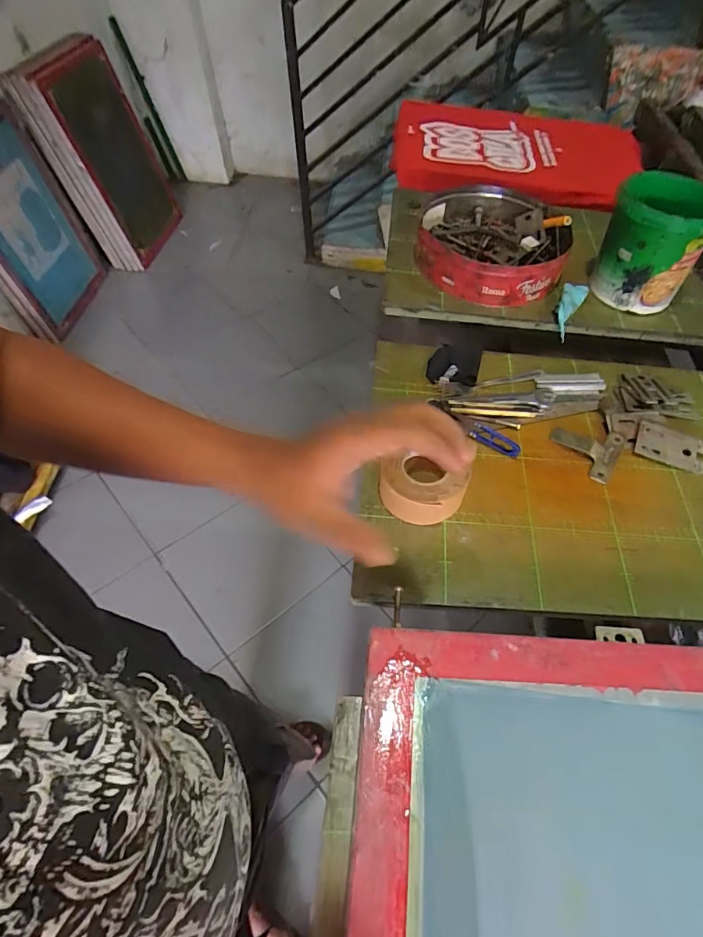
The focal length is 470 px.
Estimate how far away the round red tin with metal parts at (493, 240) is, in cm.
83.2
